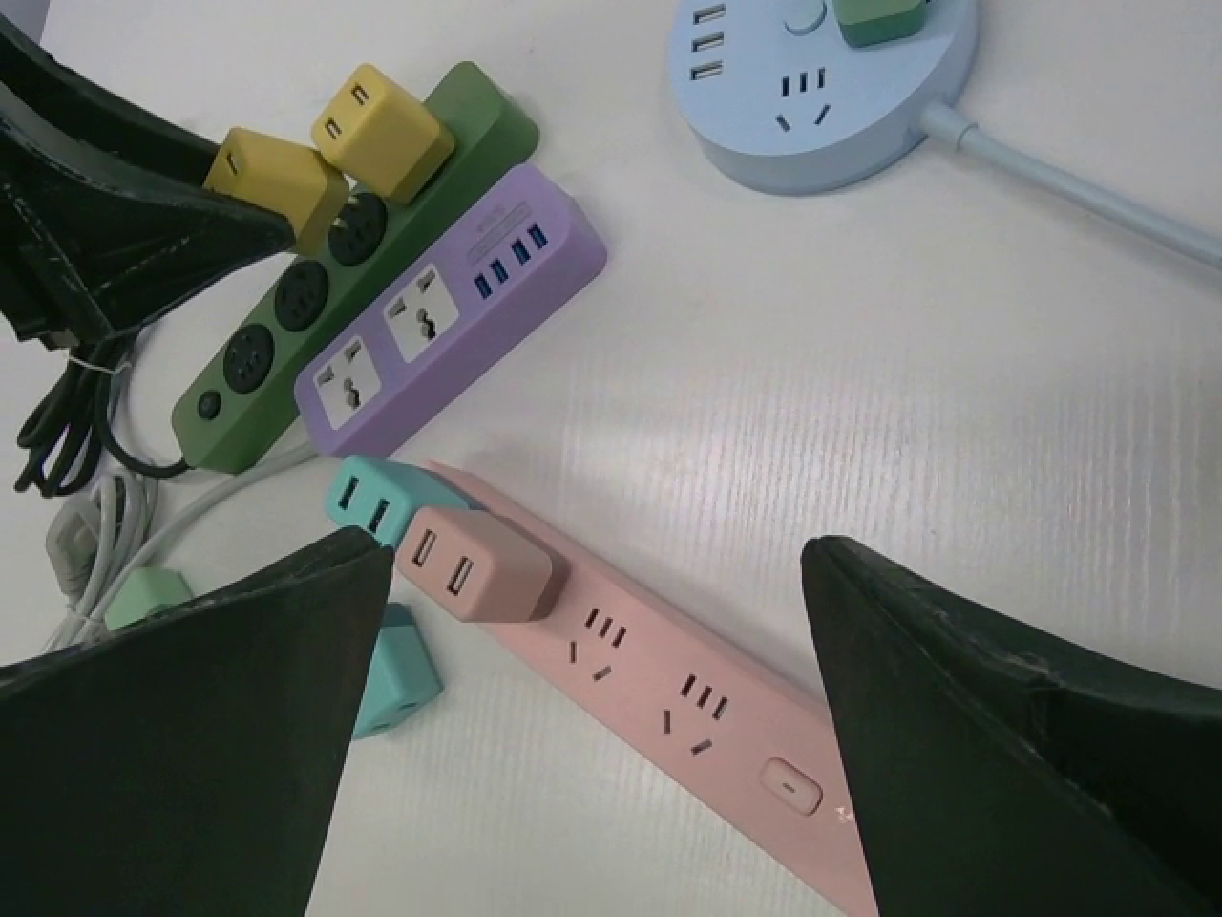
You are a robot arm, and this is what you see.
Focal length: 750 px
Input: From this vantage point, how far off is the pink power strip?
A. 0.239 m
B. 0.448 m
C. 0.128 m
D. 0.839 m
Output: A
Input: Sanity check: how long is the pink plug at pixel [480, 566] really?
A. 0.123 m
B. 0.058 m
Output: B
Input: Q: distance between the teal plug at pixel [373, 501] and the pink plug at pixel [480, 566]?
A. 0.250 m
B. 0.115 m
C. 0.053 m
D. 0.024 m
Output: C
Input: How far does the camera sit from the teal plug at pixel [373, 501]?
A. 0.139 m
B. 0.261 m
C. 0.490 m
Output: B
